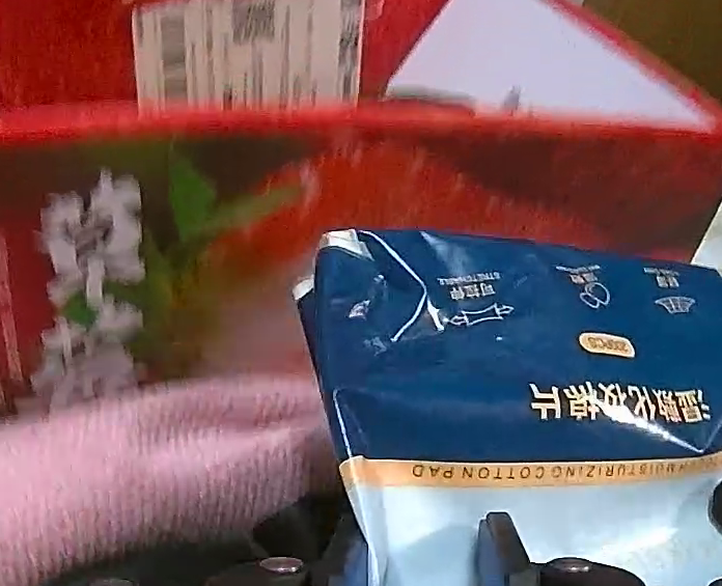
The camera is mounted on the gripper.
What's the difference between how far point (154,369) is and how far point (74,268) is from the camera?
1.3 in
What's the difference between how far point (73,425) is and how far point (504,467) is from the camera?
2.3 in
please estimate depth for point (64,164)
7.1 in
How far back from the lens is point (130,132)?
7.2 in
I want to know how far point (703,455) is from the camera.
7.0 in
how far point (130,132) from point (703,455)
6.4 in
